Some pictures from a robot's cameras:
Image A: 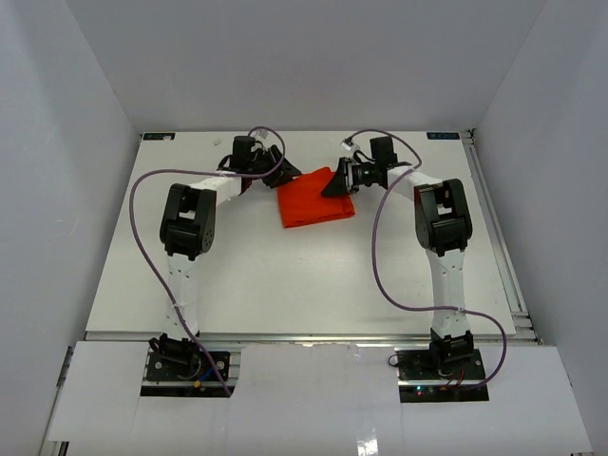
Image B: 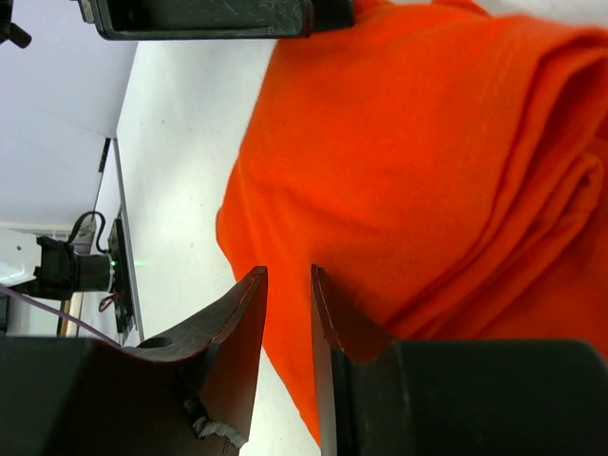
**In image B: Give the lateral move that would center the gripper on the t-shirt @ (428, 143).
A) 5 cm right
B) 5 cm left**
A) 5 cm right

